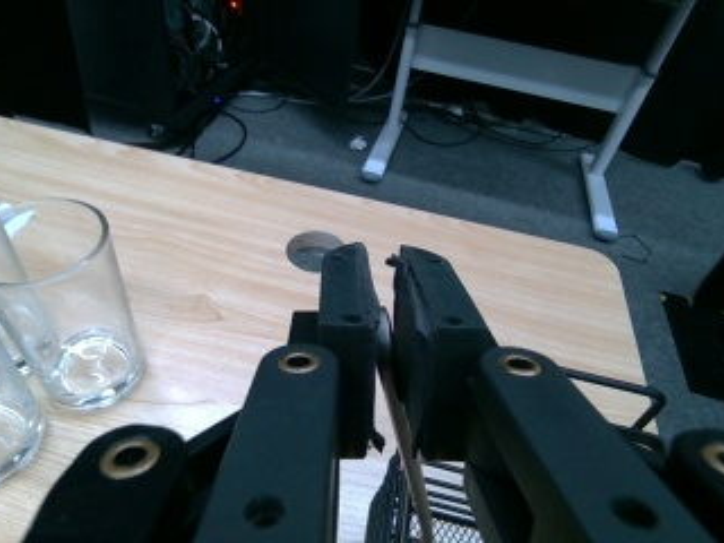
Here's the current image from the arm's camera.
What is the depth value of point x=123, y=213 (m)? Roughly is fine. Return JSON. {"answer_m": 0.40}
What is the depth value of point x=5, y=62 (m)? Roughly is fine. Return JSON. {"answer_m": 1.25}
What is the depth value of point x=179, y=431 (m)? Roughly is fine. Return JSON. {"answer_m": 0.28}
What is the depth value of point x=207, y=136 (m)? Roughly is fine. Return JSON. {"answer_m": 1.65}
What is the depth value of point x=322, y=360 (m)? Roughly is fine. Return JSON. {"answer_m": 0.07}
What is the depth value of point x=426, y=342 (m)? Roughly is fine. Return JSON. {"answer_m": 0.08}
